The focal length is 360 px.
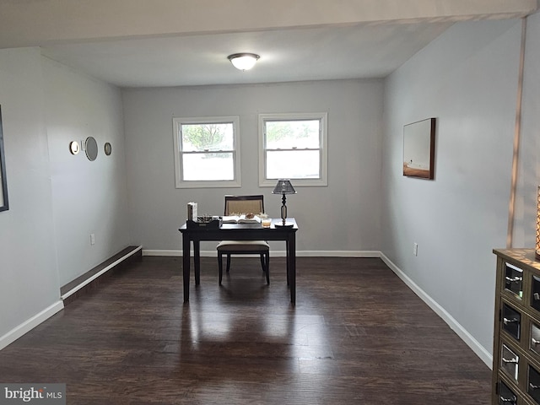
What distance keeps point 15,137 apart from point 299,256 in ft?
11.6

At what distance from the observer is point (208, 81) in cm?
470

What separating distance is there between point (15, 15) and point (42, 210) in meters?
1.63

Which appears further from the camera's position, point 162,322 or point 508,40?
point 162,322

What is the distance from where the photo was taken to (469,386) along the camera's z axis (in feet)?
7.22

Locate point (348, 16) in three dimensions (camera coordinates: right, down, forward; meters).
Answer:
(0.44, -1.06, 2.07)

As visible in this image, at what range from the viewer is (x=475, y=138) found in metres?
2.57

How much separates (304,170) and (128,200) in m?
2.57

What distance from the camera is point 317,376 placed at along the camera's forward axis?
7.61 ft

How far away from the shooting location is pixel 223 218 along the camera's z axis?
3982 mm

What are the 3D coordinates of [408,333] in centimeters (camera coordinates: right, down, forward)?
(110, 104, 287)

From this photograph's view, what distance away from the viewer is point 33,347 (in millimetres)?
2727

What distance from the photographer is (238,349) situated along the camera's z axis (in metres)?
2.66

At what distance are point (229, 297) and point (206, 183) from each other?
1.98 m

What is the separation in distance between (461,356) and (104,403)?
7.64 ft

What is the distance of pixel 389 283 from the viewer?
404 cm

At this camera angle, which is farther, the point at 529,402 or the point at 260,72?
the point at 260,72

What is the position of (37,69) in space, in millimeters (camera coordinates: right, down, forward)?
(-2005, -1146, 3135)

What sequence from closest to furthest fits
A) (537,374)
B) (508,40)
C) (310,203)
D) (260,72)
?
(537,374) < (508,40) < (260,72) < (310,203)

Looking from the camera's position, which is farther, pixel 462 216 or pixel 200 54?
pixel 200 54

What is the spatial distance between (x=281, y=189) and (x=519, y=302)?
232cm

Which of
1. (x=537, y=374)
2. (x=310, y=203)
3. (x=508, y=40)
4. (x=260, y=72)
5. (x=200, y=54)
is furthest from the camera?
(x=310, y=203)

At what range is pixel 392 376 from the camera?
2309 mm
